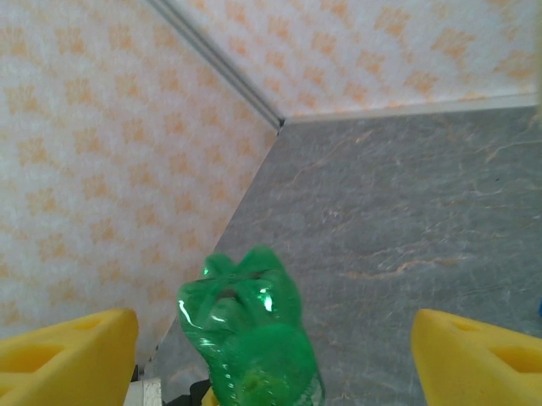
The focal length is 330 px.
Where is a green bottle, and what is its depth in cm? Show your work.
Location: (240, 313)
Edge pixels: (197, 348), (301, 321)
Apparent span = √((301 - 197)² + (348 - 321)²) = 107 px
Actual span ≈ 5.2 cm
Distance from the camera = focal length · actual span / apparent span = 330 · 5.2 / 107 = 16.0 cm
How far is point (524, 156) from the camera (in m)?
0.43
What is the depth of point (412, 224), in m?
0.48
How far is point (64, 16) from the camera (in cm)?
60.9
